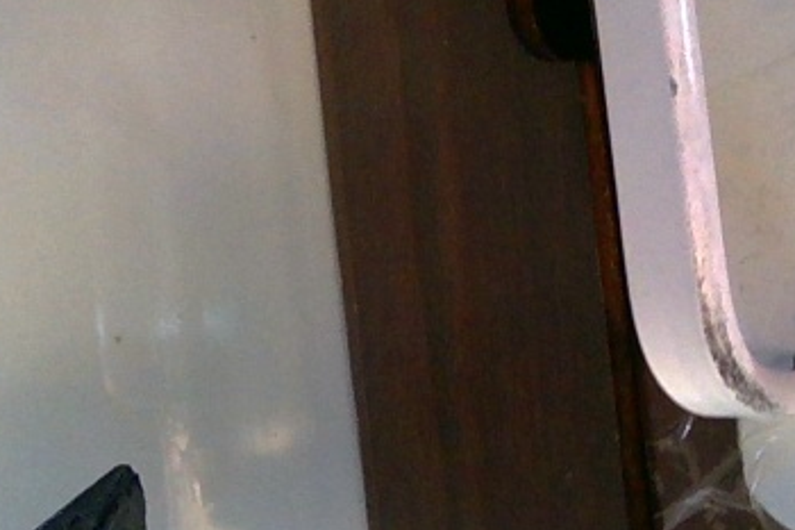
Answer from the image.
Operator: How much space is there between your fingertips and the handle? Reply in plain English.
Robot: About 3.8 centimeters straight-line.
